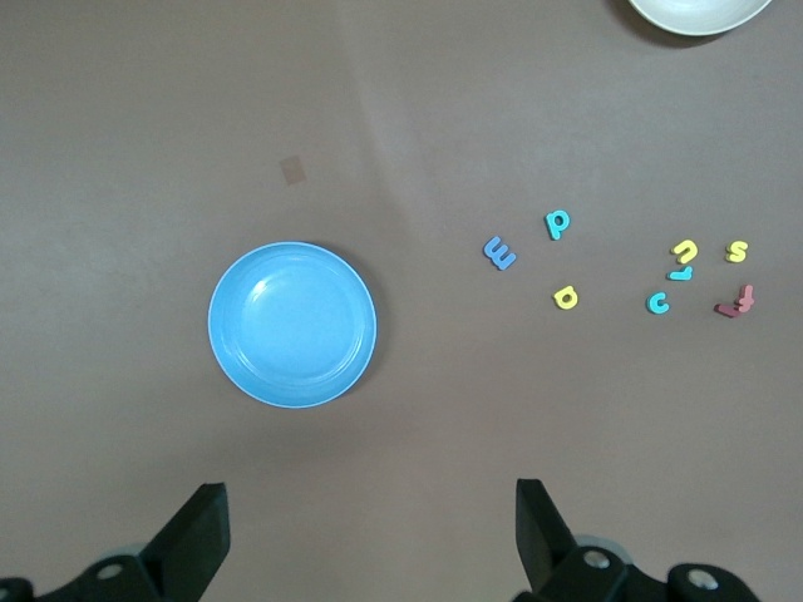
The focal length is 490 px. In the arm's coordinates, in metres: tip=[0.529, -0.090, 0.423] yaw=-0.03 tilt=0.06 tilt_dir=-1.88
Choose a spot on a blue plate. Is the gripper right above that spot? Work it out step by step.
Blue plate: at (291, 307)
Going straight down, the gripper lands at: (402, 307)
Error right in the picture ≈ -0.133 m
Error up in the picture ≈ 0.002 m
Picture right, in the arm's axes = (cos(yaw), sin(yaw)) = (cos(-0.03), sin(-0.03)) = (1.000, -0.030)
Picture up, in the arm's axes = (-sin(yaw), cos(yaw)) = (0.030, 1.000)
Move = error right × picture right + error up × picture up = -0.133 × (1.000, -0.030) + 0.002 × (0.030, 1.000) = (-0.133, 0.006) m
New position = tip + move = (0.529, -0.090) + (-0.133, 0.006) = (0.396, -0.084) m
Distance to move = √((-0.133)² + 0.006²) = 0.133 m
Lined up (within 0.02 m)? 0.133 ≥ 0.02, so no
